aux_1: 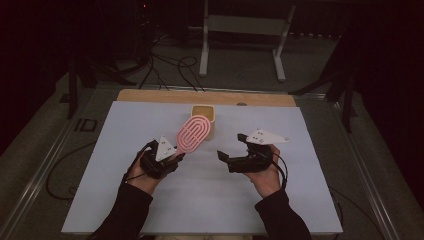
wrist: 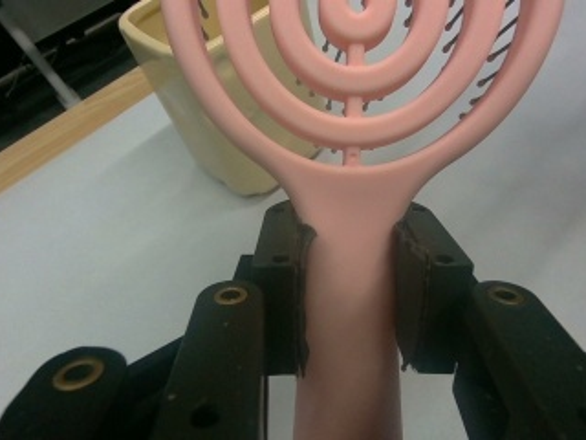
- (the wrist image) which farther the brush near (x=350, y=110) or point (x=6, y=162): point (x=6, y=162)
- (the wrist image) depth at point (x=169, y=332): 22.8cm
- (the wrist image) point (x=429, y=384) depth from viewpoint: 18.3cm
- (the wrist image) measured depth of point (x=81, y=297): 25.6cm
